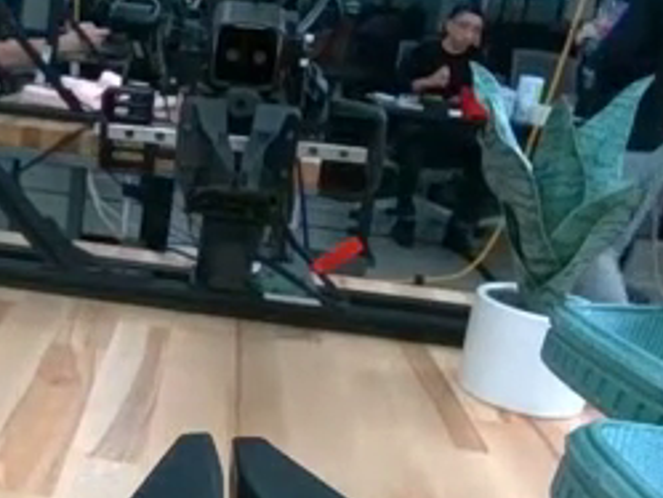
Euclidean distance the surface at (613, 350) to the surface at (91, 280) (inches) ... 23.0
the surface at (91, 280) camera range (inches) ... 29.1
the surface at (331, 478) camera range (inches) ... 20.0
the surface at (219, 43) camera range (inches) ... 22.8
estimated depth of the surface at (613, 350) (inches) ... 8.9
the surface at (358, 448) / the surface at (331, 478) distance (inches) ... 2.0
depth order the surface at (621, 363) vs the surface at (240, 246) - farther ... surface at (240, 246)
